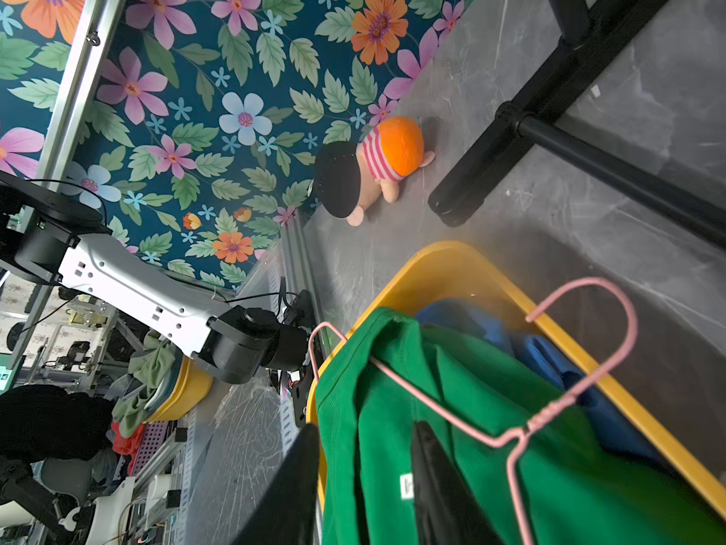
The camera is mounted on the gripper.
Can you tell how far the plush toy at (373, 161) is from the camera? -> 42.1 cm.
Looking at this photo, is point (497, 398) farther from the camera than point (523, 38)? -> Nope.
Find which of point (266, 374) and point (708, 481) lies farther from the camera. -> Point (266, 374) is the farther one.
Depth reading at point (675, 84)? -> The depth is 25.2 cm.
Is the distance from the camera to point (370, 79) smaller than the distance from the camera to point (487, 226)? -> Nope.
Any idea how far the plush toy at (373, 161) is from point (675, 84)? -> That's roughly 29.5 cm.
